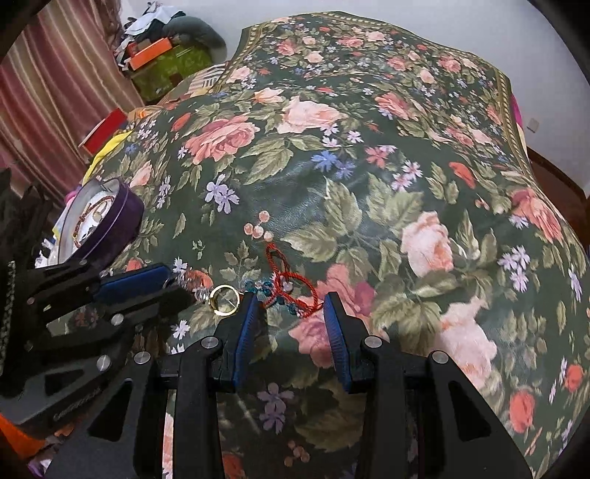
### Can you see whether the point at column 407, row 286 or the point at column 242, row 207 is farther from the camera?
The point at column 242, row 207

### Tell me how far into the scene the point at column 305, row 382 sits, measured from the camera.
102mm

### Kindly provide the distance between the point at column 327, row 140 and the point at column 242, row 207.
75mm

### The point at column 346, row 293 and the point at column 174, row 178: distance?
157mm

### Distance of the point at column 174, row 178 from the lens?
166mm

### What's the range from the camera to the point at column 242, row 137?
159mm

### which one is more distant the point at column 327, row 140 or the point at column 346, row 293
The point at column 327, row 140

